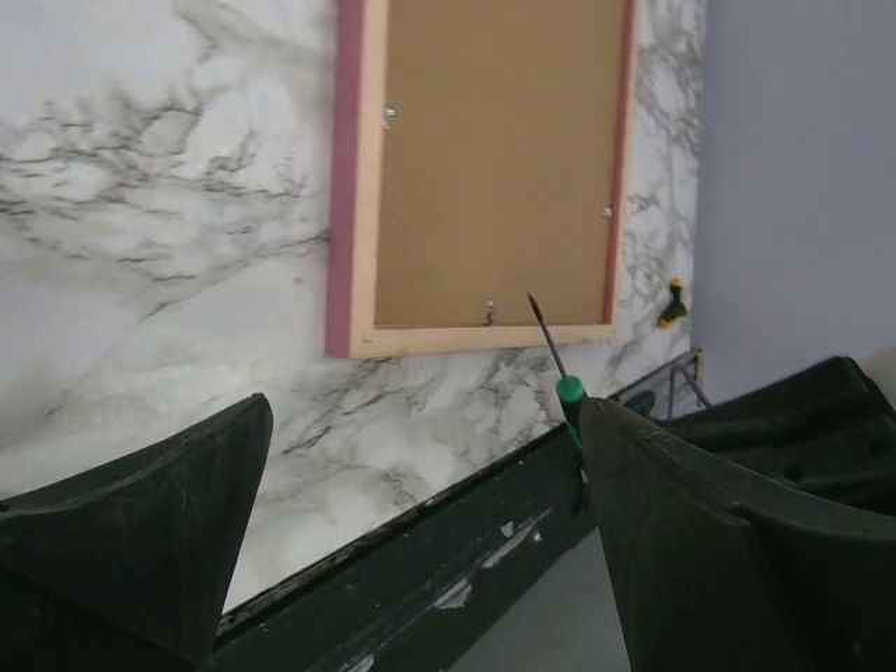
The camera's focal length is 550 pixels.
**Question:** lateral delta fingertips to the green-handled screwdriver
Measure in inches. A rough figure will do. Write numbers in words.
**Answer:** Right: two inches

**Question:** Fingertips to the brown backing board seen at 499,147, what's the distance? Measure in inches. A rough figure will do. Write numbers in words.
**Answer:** Eleven inches

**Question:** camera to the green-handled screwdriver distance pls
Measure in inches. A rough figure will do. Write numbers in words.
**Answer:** Eight inches

